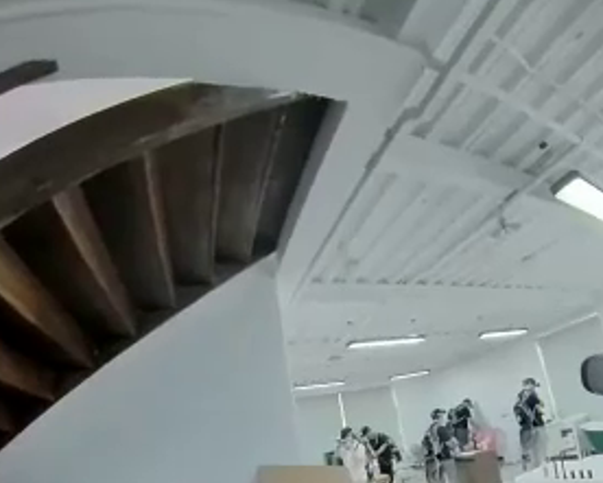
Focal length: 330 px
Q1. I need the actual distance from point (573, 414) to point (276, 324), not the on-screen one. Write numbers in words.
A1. Eighteen feet

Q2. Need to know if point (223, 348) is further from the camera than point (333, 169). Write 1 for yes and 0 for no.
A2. 1

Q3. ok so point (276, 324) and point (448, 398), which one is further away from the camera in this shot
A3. Point (448, 398)

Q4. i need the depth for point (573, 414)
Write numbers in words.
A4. Thirteen feet

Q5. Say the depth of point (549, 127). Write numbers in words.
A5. Five feet

